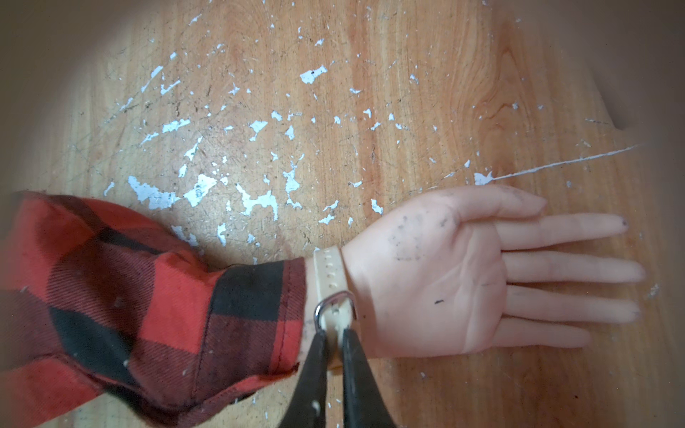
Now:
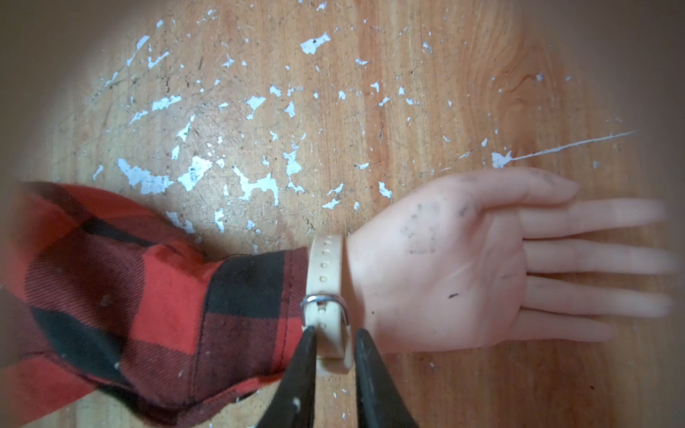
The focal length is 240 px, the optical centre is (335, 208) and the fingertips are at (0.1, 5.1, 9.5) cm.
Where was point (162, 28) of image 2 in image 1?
[175, 60]
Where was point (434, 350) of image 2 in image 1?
[422, 355]
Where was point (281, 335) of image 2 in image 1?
[279, 337]
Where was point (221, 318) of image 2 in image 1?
[224, 319]
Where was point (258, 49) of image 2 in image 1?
[261, 78]
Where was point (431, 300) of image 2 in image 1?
[418, 305]
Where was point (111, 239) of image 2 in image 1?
[124, 247]
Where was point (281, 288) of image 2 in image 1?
[280, 292]
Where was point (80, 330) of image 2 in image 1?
[94, 329]
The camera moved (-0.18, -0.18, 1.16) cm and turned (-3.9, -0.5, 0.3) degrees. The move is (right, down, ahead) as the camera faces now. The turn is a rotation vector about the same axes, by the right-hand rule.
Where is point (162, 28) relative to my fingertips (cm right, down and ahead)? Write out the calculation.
Same point in image 1: (175, 60)
Lens distortion: small
Without the rotation = (175, 60) rotated by (3.9, 0.5, -0.3) degrees = (170, 38)
Parallax in y = 38 − 28 = 10 px
Pixels from centre = 38 − 208 = -170 px
Depth = (focal length × move down − pixels from centre × move ahead) ÷ parallax = (240 × (-0.18) − (-170) × 1.16) ÷ 10 = (-43.2 − (-197.2)) ÷ 10 = 154 ÷ 10 = 15.4 cm
Right of the camera ≈ -11.1 cm
Down from the camera ≈ -10.8 cm
From the fingertips = (right, down, depth) − fingertips = (-11.1, -10.8, 15.4) − (0.1, 5.1, 9.5) = (-11.2, -15.9, 5.9) cm
Between the fingers? no
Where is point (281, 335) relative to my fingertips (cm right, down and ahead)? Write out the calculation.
Same point in image 1: (279, 337)
Lens distortion: small, but non-square pixels can throw off triangulation
Depth ≈ 10.0 cm
Right of the camera ≈ -2.2 cm
Down from the camera ≈ 4.9 cm
From the fingertips = (right, down, depth) − fingertips = (-2.2, 4.9, 10.0) − (0.1, 5.1, 9.5) = (-2.3, -0.2, 0.5) cm
Between the fingers? maybe
